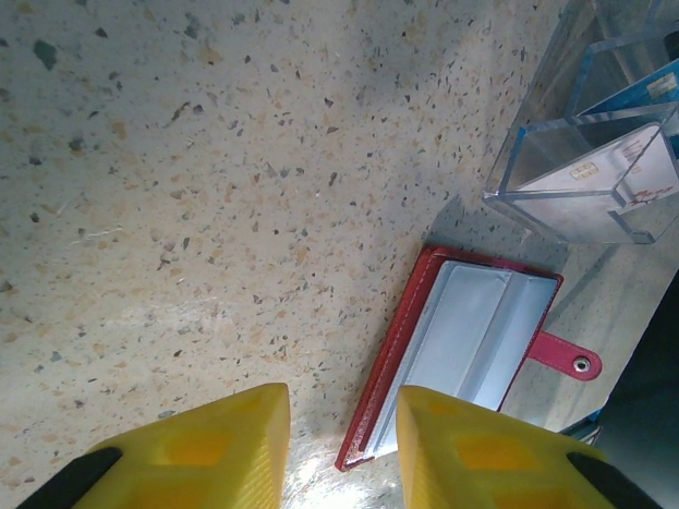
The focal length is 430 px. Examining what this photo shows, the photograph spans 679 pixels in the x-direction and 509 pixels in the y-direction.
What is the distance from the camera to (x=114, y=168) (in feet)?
0.283

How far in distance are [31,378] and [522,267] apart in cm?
21.7

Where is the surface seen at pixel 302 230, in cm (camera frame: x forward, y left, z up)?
(12.5, 1.1, 0.7)

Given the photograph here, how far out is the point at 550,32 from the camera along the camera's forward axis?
16.7cm

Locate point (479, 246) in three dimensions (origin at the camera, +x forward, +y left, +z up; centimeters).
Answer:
(19.7, -6.5, 0.4)

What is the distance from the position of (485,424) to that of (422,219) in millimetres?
99

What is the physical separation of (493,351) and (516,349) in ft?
0.127

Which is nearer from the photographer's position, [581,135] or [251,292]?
[251,292]

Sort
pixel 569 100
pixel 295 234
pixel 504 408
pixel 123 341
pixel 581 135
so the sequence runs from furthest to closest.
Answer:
1. pixel 504 408
2. pixel 569 100
3. pixel 581 135
4. pixel 295 234
5. pixel 123 341

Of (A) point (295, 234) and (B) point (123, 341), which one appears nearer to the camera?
(B) point (123, 341)

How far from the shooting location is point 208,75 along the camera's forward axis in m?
0.091

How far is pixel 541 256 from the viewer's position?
9.82 inches

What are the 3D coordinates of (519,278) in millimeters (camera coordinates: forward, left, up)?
(216, -91, -12)

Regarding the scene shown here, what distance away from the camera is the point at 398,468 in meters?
0.235

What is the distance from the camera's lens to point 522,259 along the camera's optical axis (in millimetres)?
234

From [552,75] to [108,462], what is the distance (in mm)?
202

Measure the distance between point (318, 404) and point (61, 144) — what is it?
0.407 feet

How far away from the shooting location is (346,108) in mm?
118

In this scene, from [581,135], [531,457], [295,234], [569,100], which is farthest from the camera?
[569,100]

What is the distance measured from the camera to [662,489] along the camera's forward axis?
61.0 centimetres

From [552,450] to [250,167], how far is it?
0.086 m

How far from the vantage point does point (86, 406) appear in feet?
0.337

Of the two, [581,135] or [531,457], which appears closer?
[531,457]
